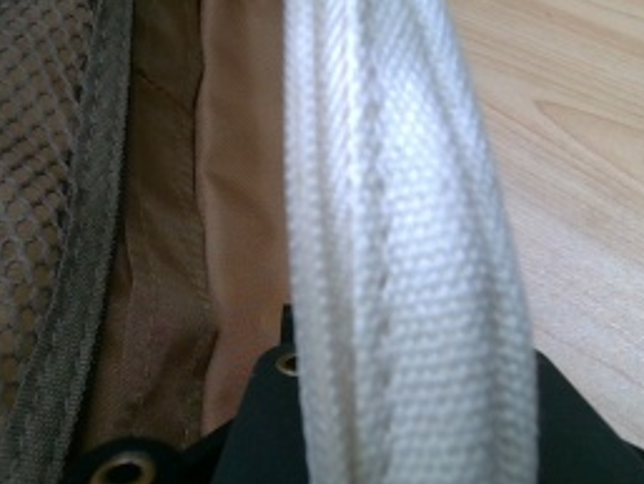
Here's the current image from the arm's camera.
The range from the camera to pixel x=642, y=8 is 0.196 m.
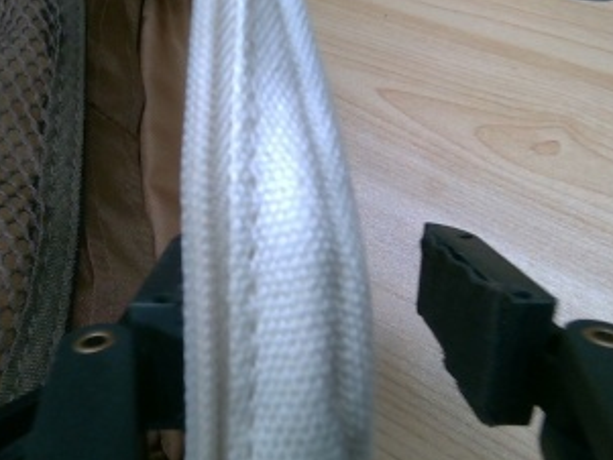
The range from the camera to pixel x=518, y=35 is 0.178 m.
